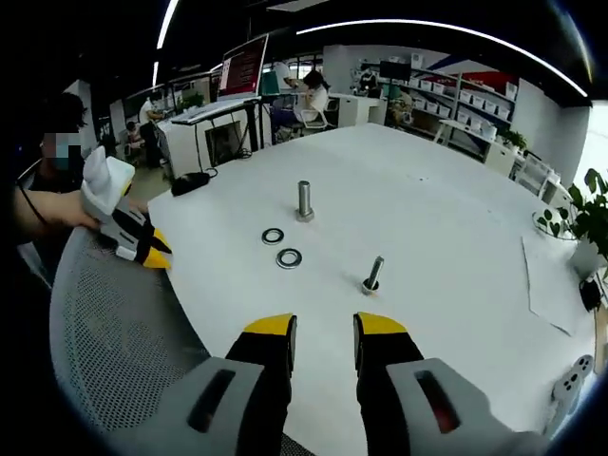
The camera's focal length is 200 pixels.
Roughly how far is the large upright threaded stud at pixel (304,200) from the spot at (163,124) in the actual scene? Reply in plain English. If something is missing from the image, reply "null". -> My estimate is 3.095 metres.
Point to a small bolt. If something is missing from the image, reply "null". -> (372,275)
